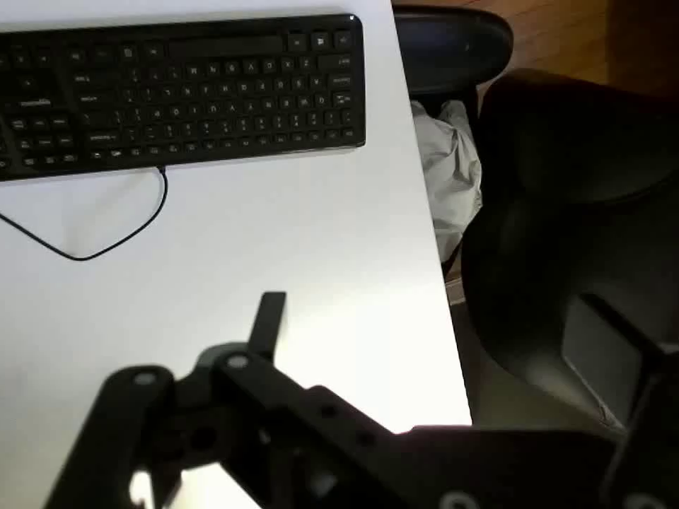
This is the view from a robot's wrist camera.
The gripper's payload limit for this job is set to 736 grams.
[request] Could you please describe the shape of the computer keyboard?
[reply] The keyboard is a long, flat rectangle.
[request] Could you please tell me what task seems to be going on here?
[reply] Unclear; possibly reaching over a desk
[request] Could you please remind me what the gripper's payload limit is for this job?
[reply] The gripper's payload limit is 736 grams.
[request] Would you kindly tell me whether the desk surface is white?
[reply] Yes, it is white.
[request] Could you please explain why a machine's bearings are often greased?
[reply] Grease reduces friction and wear between the bearing's moving parts.
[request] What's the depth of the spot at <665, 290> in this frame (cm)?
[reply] 60.4 cm
